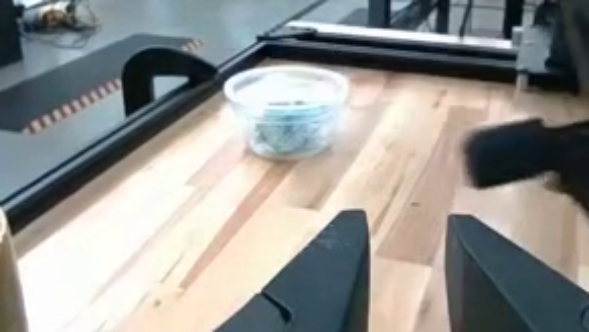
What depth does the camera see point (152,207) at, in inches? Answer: roughly 19.2 in
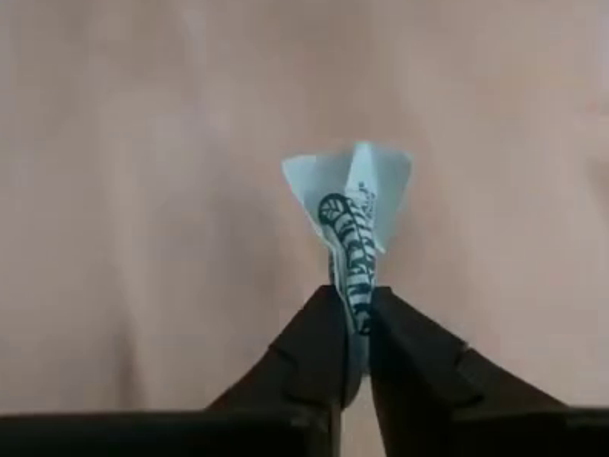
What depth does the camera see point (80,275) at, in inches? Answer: roughly 5.2 in
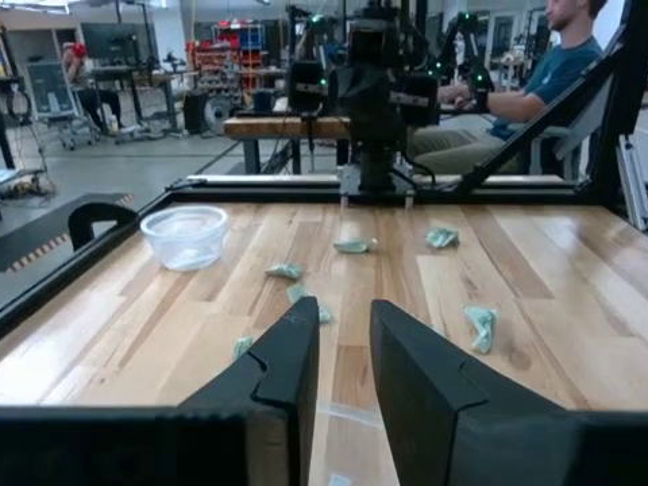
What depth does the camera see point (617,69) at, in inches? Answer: roughly 25.7 in
